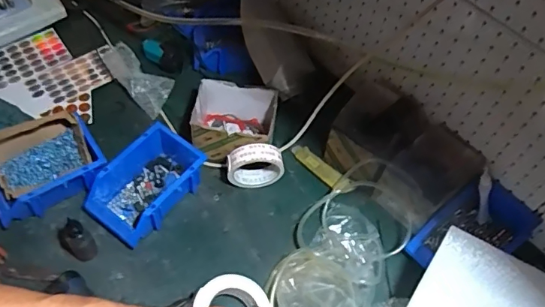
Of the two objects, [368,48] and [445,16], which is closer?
[445,16]

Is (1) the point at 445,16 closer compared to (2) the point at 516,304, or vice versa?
(2) the point at 516,304

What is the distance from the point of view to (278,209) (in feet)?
2.75

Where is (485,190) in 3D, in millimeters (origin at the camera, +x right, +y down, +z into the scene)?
(338, 59, 785)

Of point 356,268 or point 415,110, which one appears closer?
point 356,268

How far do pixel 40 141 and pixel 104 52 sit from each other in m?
0.27

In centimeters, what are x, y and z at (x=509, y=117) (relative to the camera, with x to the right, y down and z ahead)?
(34.8, -5.3, 73.1)

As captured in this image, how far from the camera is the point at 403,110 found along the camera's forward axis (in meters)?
0.88

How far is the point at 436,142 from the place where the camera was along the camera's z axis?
885mm

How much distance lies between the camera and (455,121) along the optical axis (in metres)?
0.82

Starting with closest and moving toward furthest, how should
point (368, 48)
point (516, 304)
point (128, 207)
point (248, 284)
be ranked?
point (516, 304)
point (248, 284)
point (128, 207)
point (368, 48)

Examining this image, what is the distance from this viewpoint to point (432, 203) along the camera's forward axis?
30.02 inches

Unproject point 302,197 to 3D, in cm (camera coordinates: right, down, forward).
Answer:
(5.3, 7.6, 85.1)

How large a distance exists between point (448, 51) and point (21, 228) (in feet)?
2.40

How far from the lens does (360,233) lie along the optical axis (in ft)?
2.65

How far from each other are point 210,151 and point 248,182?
0.09 meters

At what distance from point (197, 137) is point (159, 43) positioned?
0.26 meters

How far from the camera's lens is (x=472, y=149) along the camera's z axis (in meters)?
0.82

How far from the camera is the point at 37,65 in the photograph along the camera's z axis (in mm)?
958

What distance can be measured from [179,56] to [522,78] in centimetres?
61.5

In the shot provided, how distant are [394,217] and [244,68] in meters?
0.42

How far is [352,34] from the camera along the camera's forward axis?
0.92 metres

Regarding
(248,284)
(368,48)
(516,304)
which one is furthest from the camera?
(368,48)
